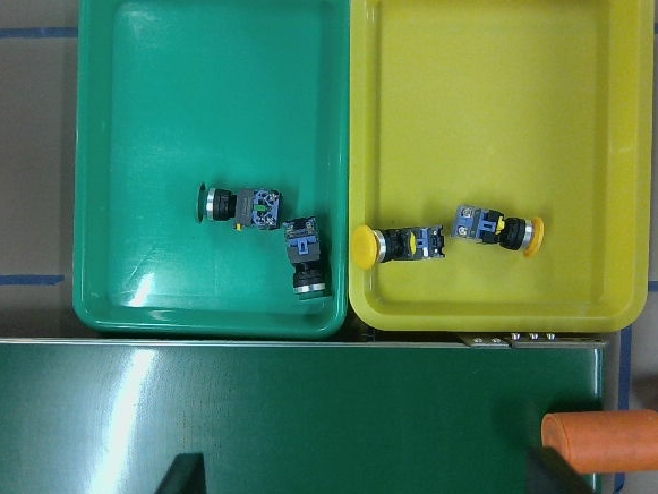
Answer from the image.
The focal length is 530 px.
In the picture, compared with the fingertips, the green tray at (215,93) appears higher.
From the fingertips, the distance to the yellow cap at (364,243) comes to 298 mm.
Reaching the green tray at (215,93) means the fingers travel 114 mm to the left, 188 mm up and 360 mm forward.
